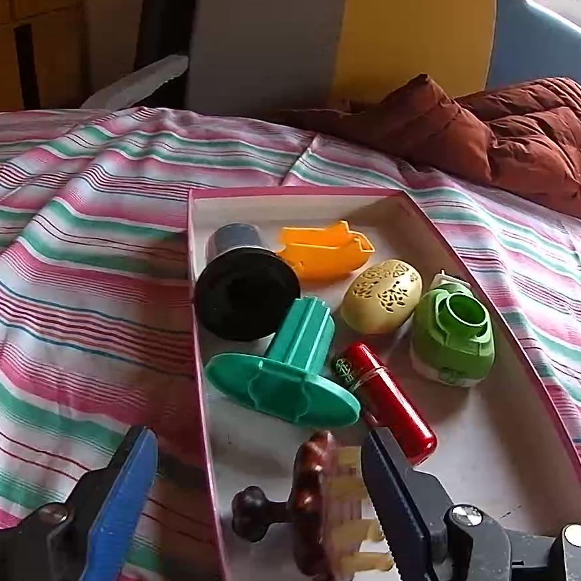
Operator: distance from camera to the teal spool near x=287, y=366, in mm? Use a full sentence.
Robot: Looking through the camera, the teal spool near x=287, y=366 is about 184 millimetres away.
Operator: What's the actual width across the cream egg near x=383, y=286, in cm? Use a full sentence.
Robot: A grasp on the cream egg near x=383, y=286 requires a jaw opening of about 4.1 centimetres.
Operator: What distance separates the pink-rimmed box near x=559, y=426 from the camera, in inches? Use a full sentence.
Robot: From the lens, the pink-rimmed box near x=559, y=426 is about 7.0 inches away.
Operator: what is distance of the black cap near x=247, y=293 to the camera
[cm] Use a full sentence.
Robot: Seen from the camera, the black cap near x=247, y=293 lies at a depth of 22.5 centimetres.
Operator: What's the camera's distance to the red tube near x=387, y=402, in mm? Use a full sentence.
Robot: The range from the camera to the red tube near x=387, y=402 is 192 millimetres.
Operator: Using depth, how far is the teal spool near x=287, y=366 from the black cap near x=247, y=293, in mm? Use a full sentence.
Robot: Measured point to point, the teal spool near x=287, y=366 and the black cap near x=247, y=293 are 58 millimetres apart.
